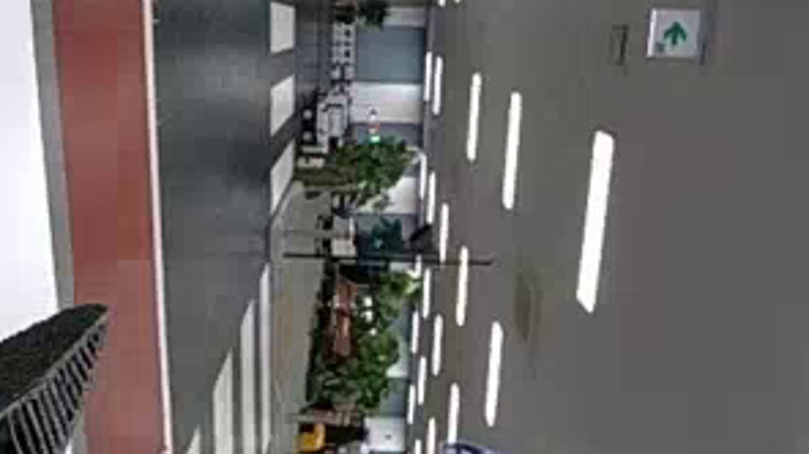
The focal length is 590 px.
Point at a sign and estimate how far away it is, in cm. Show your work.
Pixel: (673, 23)
Edges: (651, 34), (701, 34)
Apparent size = 701 - 651 = 50 px
Physical size ≈ 22.7 cm
Depth = focal length × physical size / apparent size = 590 × 22.7 / 50 = 267.9 cm
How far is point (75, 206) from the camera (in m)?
2.36
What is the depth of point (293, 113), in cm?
841.3
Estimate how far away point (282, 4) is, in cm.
734.7
